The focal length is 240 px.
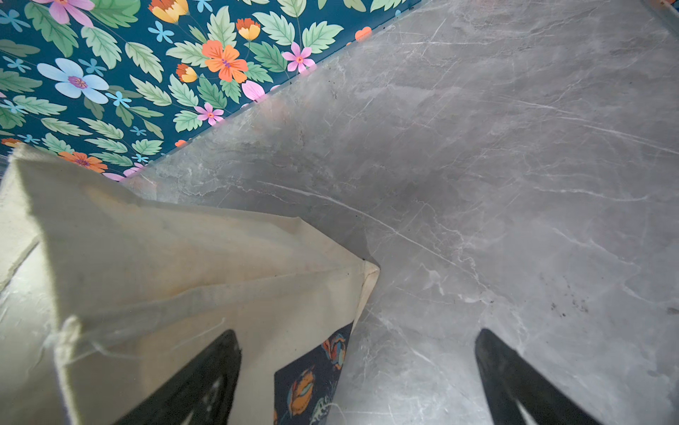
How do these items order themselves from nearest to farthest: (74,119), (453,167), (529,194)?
(529,194)
(453,167)
(74,119)

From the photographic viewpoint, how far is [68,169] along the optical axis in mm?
131

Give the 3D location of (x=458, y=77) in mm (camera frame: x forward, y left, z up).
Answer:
(326, -150, 166)

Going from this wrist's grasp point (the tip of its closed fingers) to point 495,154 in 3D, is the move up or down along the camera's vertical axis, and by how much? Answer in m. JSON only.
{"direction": "up", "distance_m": 0.108}

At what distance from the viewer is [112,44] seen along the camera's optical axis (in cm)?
39.1

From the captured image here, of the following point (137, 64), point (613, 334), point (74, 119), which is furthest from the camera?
point (74, 119)

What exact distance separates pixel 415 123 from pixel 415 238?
151 mm

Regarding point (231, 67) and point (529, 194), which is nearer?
point (529, 194)

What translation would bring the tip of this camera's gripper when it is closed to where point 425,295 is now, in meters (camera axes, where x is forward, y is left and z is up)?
(0.170, -0.085, -0.040)

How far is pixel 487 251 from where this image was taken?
25.2 cm

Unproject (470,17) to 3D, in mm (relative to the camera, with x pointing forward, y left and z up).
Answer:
(346, -177, 258)

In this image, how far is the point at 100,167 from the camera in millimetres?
624

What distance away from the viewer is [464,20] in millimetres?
350

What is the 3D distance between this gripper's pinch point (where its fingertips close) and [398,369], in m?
0.20

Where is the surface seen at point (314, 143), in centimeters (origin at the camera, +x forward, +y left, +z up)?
(40.1, 5.7, 10.1)

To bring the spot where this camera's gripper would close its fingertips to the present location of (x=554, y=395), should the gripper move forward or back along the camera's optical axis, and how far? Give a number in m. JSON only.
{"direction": "back", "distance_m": 0.030}

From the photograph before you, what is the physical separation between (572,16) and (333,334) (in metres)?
0.44

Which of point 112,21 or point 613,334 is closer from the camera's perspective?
point 613,334

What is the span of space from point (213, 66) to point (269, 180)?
0.762 feet

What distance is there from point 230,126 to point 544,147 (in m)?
0.56

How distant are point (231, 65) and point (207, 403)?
51.2 centimetres

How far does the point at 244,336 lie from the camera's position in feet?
0.46

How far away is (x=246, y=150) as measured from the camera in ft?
1.56

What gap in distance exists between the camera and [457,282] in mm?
256

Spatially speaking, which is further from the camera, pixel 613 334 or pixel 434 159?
pixel 434 159

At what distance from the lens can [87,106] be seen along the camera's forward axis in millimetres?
477

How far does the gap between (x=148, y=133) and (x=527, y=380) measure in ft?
2.42
